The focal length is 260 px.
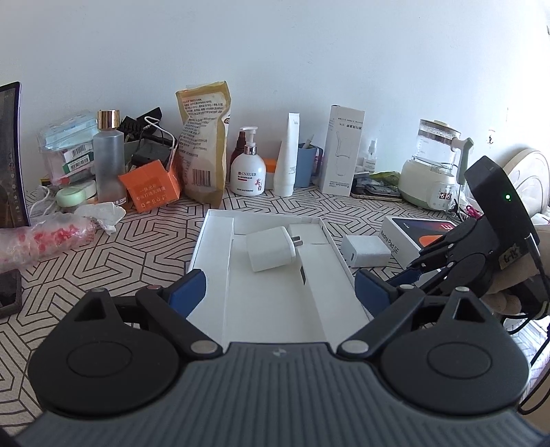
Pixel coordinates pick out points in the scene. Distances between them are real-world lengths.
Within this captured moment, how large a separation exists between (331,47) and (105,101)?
0.60 meters

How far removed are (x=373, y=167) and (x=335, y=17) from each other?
45.2cm

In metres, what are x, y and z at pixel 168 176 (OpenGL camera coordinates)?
(-0.183, 0.060, -0.399)

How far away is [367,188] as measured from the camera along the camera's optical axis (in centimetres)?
66.0

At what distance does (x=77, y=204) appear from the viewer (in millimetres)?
342

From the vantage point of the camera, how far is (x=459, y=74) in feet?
2.24

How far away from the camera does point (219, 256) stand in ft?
0.93

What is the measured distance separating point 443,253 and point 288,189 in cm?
38.3

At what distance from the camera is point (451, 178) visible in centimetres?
56.6

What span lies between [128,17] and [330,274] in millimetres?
700

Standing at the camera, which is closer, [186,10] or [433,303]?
[433,303]

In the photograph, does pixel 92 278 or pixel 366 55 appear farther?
pixel 366 55

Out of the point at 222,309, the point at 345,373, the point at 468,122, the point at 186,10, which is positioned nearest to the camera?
the point at 345,373

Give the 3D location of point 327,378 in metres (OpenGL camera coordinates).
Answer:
(0.011, -0.037, -0.047)

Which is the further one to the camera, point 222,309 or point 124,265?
point 124,265

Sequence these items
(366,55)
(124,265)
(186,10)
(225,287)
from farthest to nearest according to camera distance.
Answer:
(366,55) > (186,10) > (124,265) > (225,287)

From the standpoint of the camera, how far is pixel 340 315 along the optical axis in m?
0.22

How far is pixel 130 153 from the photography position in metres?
0.46

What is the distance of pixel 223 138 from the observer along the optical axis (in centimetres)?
41.3

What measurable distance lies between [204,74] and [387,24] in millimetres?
554

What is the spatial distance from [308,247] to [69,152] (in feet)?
1.41

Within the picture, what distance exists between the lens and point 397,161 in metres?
0.76

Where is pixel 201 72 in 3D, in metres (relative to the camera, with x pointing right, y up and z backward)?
(-0.182, 0.332, -0.525)
